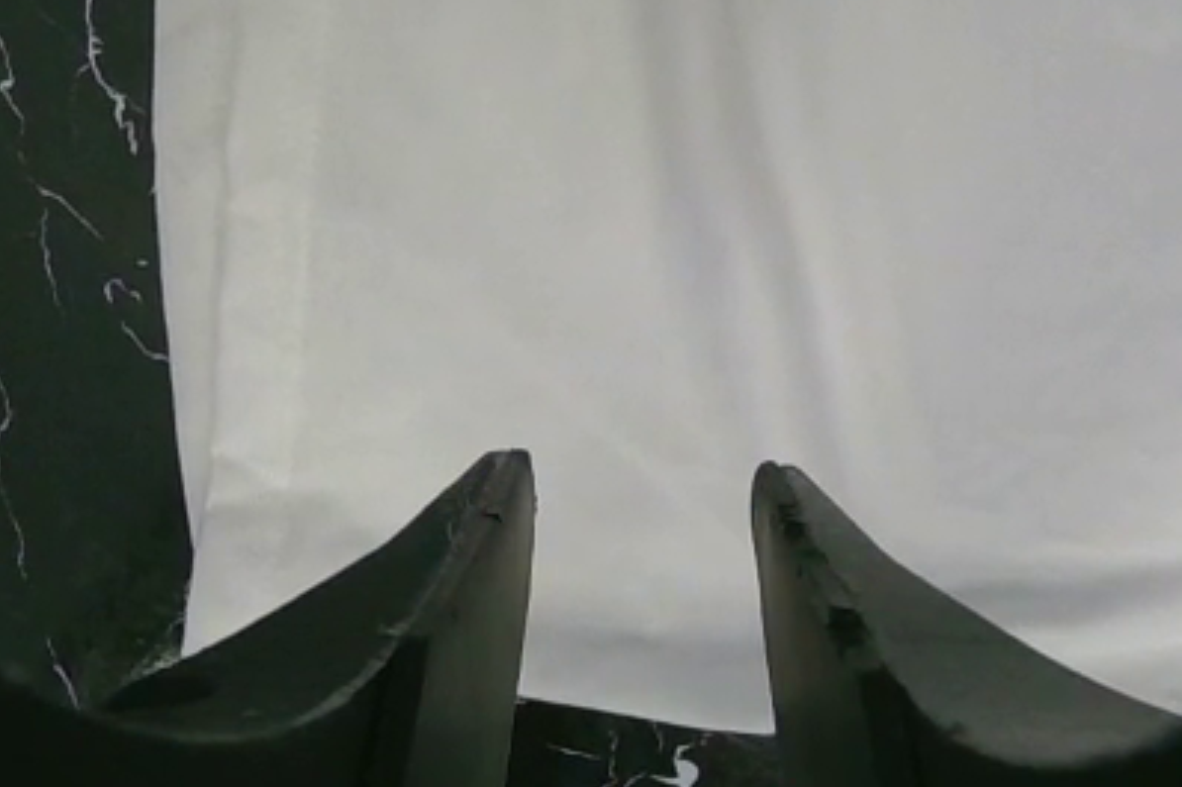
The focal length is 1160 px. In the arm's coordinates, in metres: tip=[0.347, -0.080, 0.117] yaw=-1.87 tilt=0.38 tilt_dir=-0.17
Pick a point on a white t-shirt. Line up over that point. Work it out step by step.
White t-shirt: at (663, 111)
Where the gripper would land: (676, 196)
Offset right in the picture: about -0.003 m
Offset up in the picture: about 0.018 m
Picture right, in the arm's axes = (cos(yaw), sin(yaw)) = (cos(-1.87), sin(-1.87)) = (-0.295, -0.956)
Picture up, in the arm's axes = (-sin(yaw), cos(yaw)) = (0.956, -0.295)
Move = offset right * picture right + offset up * picture up = -0.003 * (-0.295, -0.956) + 0.018 * (0.956, -0.295) = (0.018, -0.002) m
Goal = tip + move = (0.347, -0.080) + (0.018, -0.002) = (0.365, -0.082) m
Distance to move = sqrt(0.018^2 + (-0.002)^2) = 0.018 m
Lined up to begin with (within 0.02 m)? 0.018 < 0.02, so yes
